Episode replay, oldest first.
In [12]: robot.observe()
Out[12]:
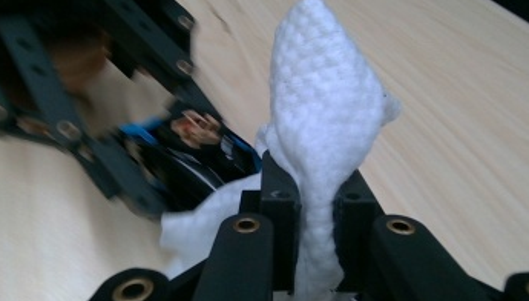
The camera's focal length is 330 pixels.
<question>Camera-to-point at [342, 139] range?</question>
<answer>87 mm.</answer>
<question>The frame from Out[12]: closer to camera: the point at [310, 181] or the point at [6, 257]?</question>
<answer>The point at [310, 181].</answer>
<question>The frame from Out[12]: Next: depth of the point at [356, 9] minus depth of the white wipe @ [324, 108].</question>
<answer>253 mm.</answer>
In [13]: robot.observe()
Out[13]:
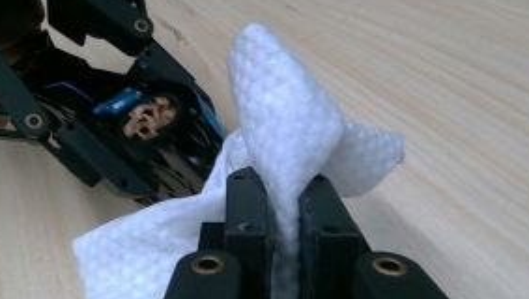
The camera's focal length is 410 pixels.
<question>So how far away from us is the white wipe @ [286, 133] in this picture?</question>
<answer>95 mm.</answer>
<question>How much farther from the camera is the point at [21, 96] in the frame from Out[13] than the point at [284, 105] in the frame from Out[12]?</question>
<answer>35 mm.</answer>
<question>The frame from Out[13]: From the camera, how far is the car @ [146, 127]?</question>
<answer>137 mm.</answer>
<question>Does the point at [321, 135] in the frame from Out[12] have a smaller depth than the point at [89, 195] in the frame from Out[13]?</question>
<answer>Yes.</answer>
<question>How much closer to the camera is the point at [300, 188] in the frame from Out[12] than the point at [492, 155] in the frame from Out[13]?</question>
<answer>103 mm.</answer>
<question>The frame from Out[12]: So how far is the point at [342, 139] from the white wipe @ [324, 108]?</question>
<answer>10 mm.</answer>
